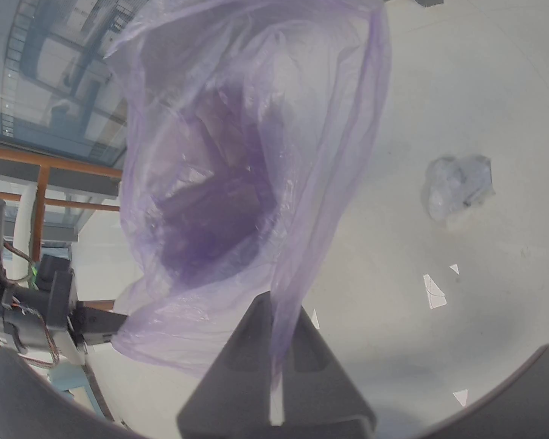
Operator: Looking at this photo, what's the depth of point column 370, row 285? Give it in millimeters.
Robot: ~335 millimeters
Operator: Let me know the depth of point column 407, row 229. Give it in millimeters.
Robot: ~300 millimeters
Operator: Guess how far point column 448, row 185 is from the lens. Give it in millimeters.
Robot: ~245 millimeters
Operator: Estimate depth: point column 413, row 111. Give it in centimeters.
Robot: ~27.8 centimeters
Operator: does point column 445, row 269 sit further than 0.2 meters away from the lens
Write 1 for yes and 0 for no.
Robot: 1
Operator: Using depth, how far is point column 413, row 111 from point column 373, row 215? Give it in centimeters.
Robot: ~21.3 centimeters
